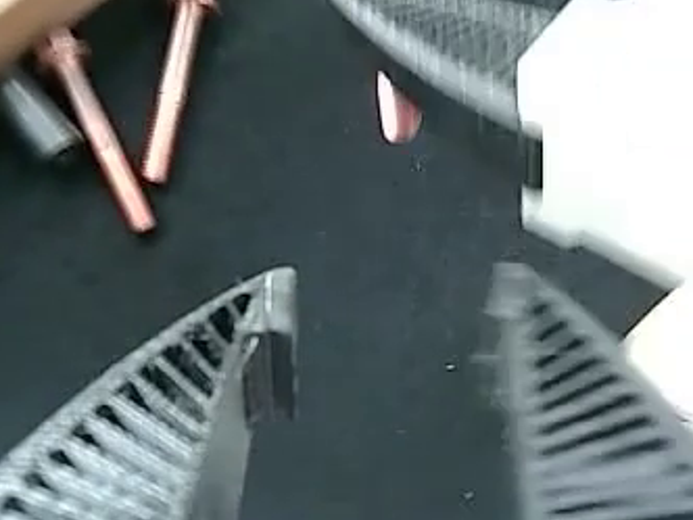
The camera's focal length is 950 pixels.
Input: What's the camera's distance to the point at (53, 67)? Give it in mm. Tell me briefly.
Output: The point at (53, 67) is at a depth of 346mm.
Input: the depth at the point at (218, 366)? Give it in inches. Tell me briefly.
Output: From the viewpoint of this photo, the point at (218, 366) is 4.6in away.
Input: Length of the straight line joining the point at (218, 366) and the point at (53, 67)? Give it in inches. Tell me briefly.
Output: Between the point at (218, 366) and the point at (53, 67), the distance is 10.3in.
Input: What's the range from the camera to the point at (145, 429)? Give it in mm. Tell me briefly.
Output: Looking through the camera, the point at (145, 429) is about 104mm away.
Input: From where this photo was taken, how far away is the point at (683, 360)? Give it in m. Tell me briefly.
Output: The point at (683, 360) has a depth from the camera of 0.344m.
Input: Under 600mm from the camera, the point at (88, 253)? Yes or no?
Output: yes
